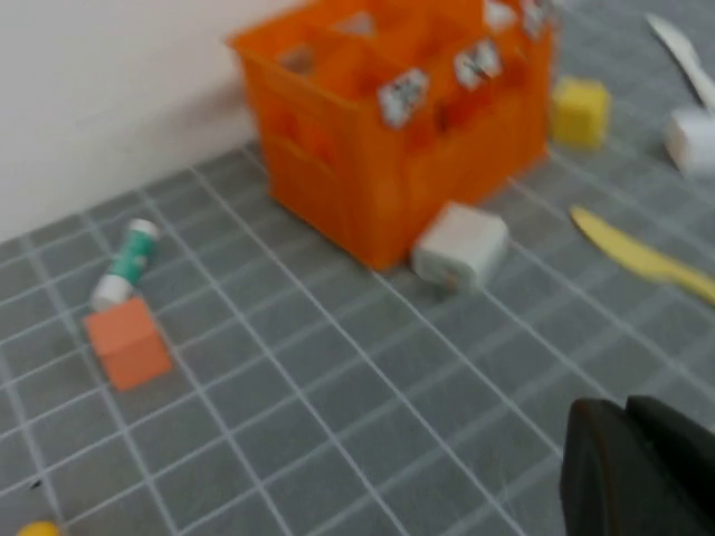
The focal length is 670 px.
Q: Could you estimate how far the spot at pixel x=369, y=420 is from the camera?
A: 0.40 m.
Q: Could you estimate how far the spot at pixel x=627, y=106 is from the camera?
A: 0.59 m.
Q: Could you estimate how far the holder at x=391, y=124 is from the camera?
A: 0.42 m.
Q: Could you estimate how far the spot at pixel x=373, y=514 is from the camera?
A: 0.36 m.
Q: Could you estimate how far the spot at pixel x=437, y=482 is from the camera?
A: 0.37 m.
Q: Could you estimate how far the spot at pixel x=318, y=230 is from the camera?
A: 0.52 m.
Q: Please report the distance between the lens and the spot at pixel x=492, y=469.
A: 0.37 m.
